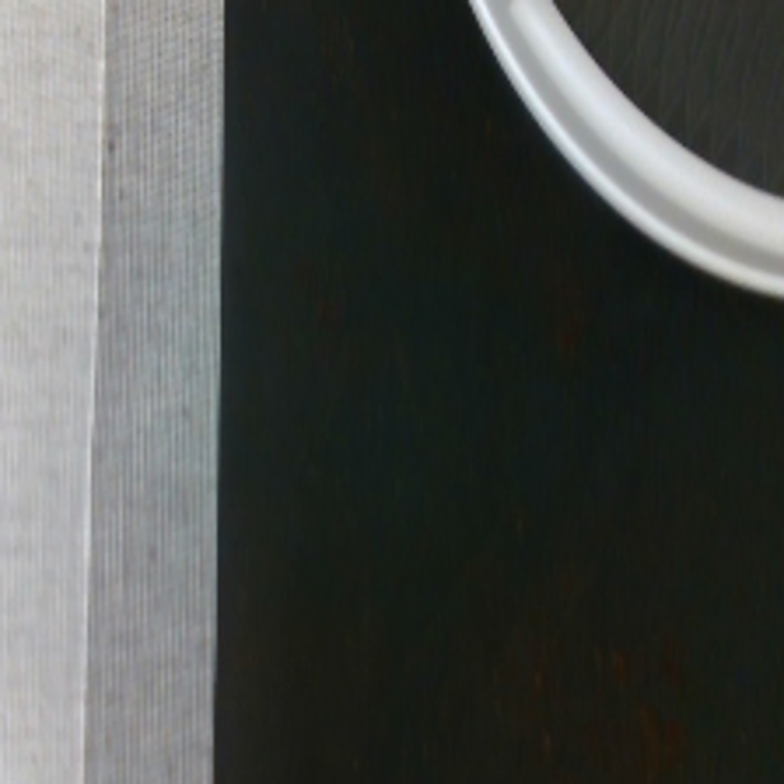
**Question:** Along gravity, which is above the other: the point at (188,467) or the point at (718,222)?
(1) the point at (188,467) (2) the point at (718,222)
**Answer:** (2)

